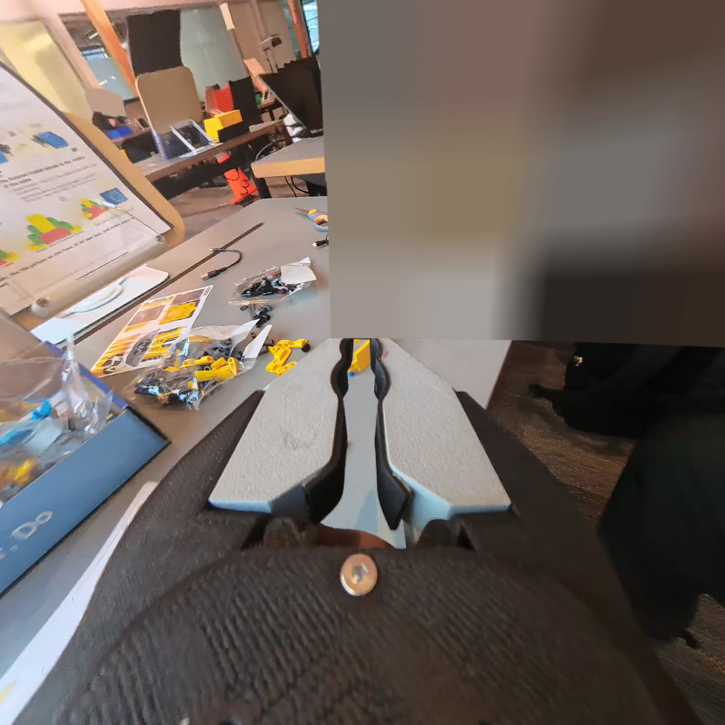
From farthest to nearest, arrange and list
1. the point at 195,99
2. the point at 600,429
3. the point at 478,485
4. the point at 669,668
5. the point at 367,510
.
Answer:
the point at 195,99 > the point at 600,429 > the point at 669,668 > the point at 367,510 > the point at 478,485

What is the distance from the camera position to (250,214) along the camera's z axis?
77.7 centimetres

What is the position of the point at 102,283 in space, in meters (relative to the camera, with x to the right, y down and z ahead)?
(-0.389, -0.119, 0.455)

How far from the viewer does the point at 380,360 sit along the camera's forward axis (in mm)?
109

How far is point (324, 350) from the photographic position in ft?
0.378

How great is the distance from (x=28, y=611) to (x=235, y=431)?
273 millimetres

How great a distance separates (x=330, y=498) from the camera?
0.242ft

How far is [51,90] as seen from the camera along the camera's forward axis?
4852mm

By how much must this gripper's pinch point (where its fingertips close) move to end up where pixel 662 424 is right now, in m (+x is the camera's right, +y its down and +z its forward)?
(0.303, 0.078, 0.155)

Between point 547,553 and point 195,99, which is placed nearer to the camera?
point 547,553

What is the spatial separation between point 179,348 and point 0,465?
0.171 metres

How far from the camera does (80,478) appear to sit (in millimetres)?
235

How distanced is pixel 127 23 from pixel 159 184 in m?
0.586

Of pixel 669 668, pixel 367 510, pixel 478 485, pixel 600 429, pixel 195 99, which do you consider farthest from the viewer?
pixel 195 99

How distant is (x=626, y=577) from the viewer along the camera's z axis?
357 mm

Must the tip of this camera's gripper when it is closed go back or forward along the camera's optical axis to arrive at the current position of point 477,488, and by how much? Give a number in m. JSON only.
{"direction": "back", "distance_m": 0.085}

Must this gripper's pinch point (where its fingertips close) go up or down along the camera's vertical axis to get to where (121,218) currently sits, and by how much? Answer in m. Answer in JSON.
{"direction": "up", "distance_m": 0.221}

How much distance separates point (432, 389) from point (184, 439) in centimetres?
27.7

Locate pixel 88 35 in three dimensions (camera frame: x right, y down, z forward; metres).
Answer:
(-4.410, -5.253, 4.889)

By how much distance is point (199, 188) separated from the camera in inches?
179.78

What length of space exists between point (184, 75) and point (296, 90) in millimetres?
1256

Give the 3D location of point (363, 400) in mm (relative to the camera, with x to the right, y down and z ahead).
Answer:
(1, 34, 276)

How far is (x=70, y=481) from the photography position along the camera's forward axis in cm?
23.0

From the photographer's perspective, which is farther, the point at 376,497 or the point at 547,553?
the point at 376,497

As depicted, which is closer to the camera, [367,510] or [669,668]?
[367,510]

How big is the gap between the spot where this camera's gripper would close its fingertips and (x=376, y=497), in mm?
126

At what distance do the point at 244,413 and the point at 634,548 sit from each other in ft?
1.439
